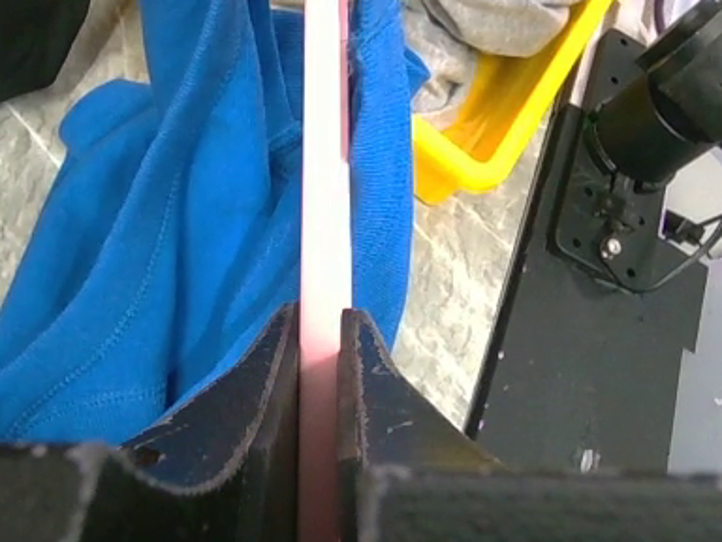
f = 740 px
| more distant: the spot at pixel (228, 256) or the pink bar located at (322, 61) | the spot at pixel (228, 256) |
